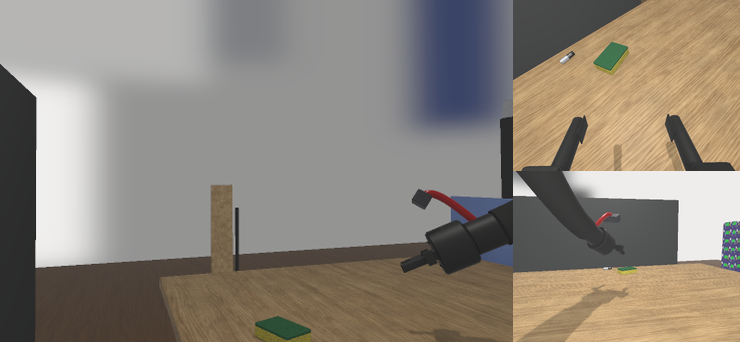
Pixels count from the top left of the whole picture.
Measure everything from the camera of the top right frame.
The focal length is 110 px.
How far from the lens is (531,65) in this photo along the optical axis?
666 mm

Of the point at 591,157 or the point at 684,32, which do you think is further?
the point at 684,32

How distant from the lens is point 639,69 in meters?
0.30

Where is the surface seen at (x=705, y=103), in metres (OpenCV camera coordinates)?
(0.165, 0.036, 0.234)

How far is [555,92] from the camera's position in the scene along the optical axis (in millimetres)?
305

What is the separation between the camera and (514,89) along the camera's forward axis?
333 mm

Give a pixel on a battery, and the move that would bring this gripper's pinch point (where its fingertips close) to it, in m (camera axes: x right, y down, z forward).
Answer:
(567, 57), offset (-0.186, -0.119, 0.247)

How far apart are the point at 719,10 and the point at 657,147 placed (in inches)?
18.75

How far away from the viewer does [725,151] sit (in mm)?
190

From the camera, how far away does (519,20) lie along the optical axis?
0.52 meters

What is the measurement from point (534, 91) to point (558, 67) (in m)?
0.09

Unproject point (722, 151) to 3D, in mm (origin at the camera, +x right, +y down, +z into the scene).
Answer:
(162, 111, 190)

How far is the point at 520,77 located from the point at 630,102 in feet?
1.19

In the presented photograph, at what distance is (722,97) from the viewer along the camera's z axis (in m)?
0.23

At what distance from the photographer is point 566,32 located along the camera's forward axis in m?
0.67

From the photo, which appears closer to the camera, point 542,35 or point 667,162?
point 667,162

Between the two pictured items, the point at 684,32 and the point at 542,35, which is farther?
the point at 542,35

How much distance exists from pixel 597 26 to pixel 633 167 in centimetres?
81.8

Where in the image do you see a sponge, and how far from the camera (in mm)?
(611, 58), 304 mm
